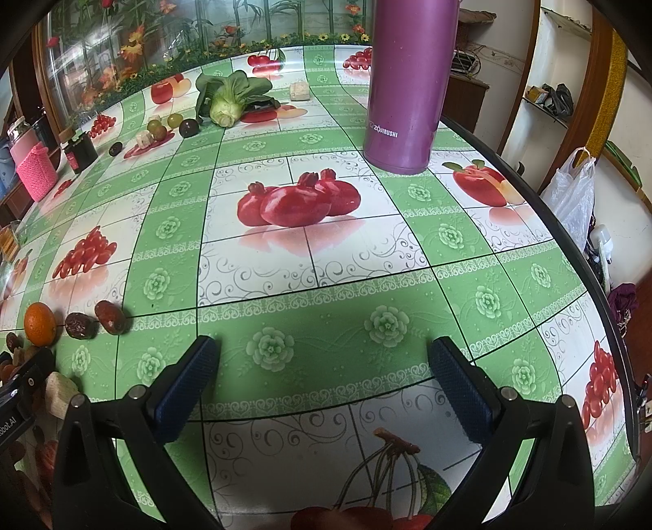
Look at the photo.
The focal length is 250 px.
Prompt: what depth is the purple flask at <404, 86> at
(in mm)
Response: 139 mm

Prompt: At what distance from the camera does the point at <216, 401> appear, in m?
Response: 0.095 m

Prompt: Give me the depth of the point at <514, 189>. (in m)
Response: 0.199 m

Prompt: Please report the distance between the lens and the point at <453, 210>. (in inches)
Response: 6.8 in

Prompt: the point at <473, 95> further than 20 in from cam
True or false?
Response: true

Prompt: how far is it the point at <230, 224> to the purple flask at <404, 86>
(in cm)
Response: 15.9 cm

